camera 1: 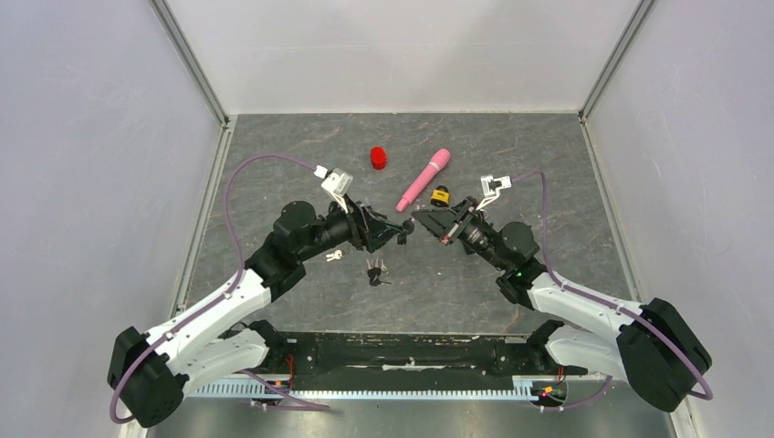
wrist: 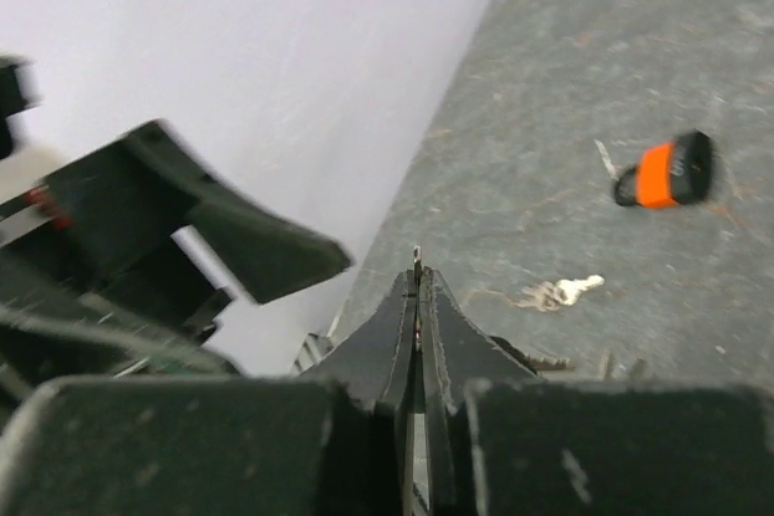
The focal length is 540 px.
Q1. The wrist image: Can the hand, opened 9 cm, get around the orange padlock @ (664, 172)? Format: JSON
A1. {"value": true}

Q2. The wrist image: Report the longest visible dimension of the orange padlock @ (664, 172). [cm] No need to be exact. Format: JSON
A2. {"value_cm": 7}

